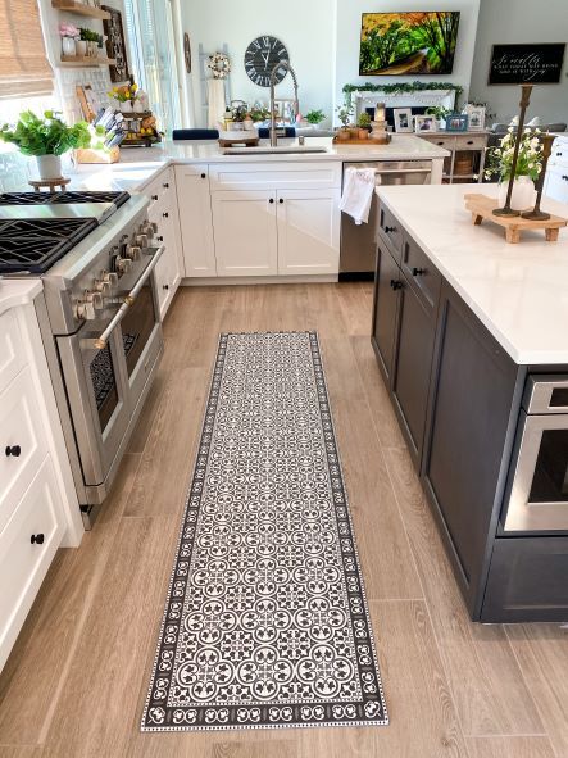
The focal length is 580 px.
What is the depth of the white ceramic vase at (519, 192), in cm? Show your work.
Edges: (497, 194), (535, 194)
True size ≈ 12.7 cm
Size in pixels = 535 − 497 = 38 px
Distance = focal length × true size ÷ size in pixels = 580 × 12.7 ÷ 38 = 193.8 cm
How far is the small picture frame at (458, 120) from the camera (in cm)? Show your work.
Edges: (445, 122), (468, 122)
True size ≈ 29.7 cm
Size in pixels = 468 − 445 = 23 px
Distance = focal length × true size ÷ size in pixels = 580 × 29.7 ÷ 23 = 749.0 cm
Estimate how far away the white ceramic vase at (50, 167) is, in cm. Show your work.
Edges: (37, 167), (61, 167)
True size ≈ 10.9 cm
Size in pixels = 61 − 37 = 24 px
Distance = focal length × true size ÷ size in pixels = 580 × 10.9 ÷ 24 = 263.4 cm
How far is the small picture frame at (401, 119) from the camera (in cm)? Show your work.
Edges: (403, 108), (403, 133)
True size ≈ 32.2 cm
Size in pixels = 133 − 108 = 25 px
Distance = focal length × true size ÷ size in pixels = 580 × 32.2 ÷ 25 = 747.0 cm
